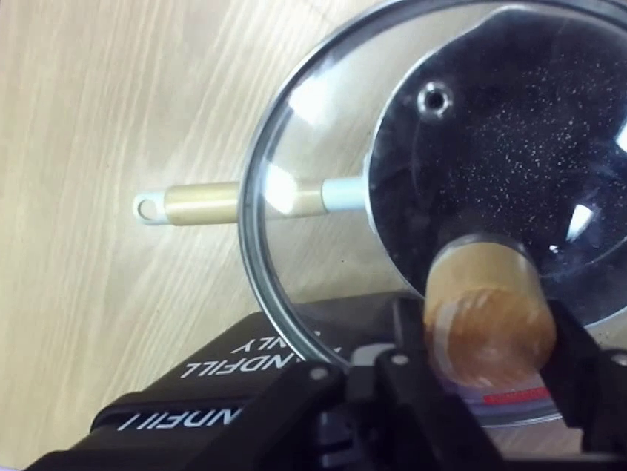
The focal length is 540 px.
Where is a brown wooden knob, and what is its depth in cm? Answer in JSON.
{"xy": [488, 317], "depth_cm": 15.0}
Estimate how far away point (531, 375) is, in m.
0.155
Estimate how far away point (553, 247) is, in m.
0.185
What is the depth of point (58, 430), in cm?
59.5
